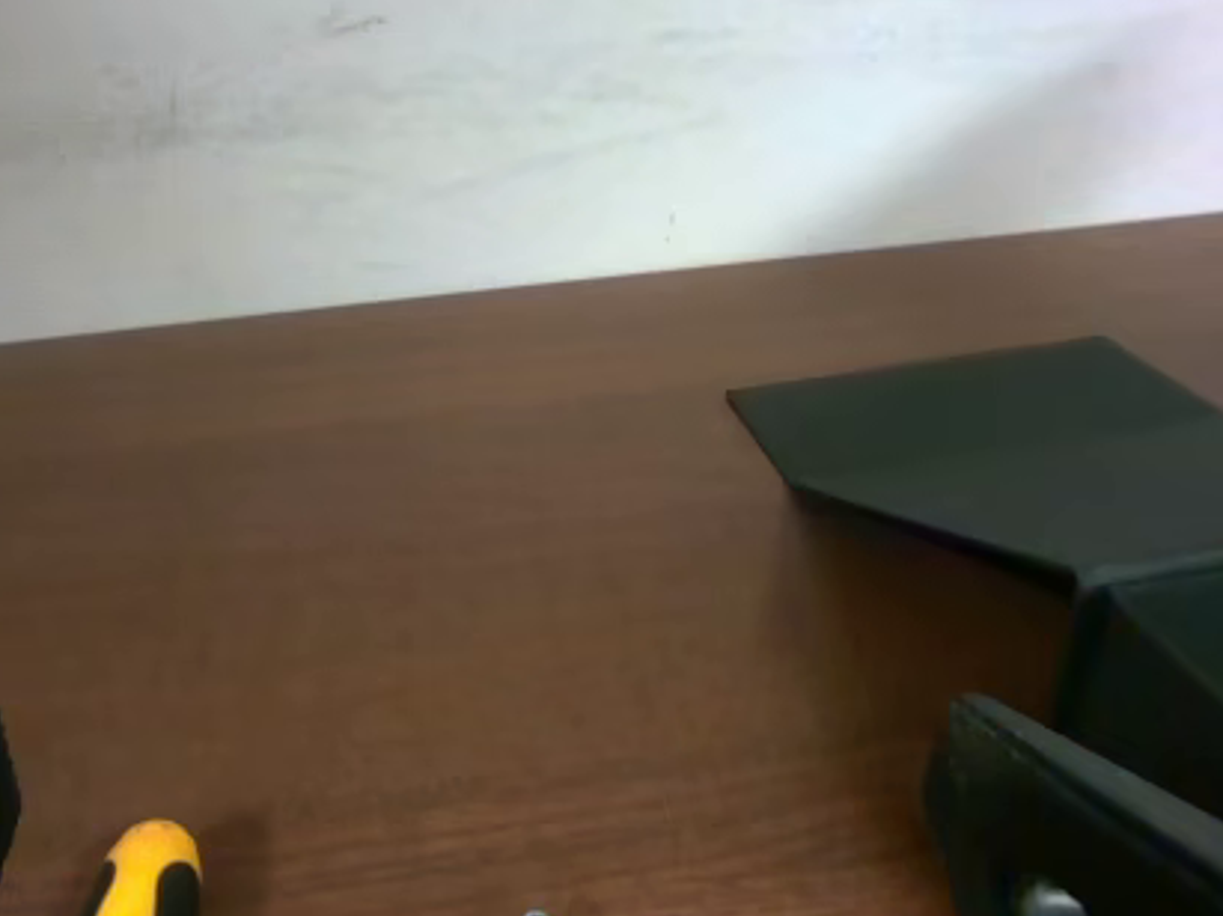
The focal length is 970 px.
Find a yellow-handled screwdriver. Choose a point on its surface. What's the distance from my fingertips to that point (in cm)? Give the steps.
Where the fingertips would meet: at (467, 752), depth ≈ 9.5 cm
Yellow-handled screwdriver: at (159, 852), depth ≈ 25.2 cm
Ahead = object depth − fingertip depth = 25.2 − 9.5 = 15.7 cm
Right of the fingertips ≈ -8.2 cm
Down from the fingertips ≈ 8.2 cm
Straight-line distance = √(ahead² + right² + down²) = √(15.7² + (-8.2)² + 8.2²) = 19.5 cm
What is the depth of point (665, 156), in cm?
60.6
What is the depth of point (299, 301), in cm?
63.6
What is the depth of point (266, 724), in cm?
32.5
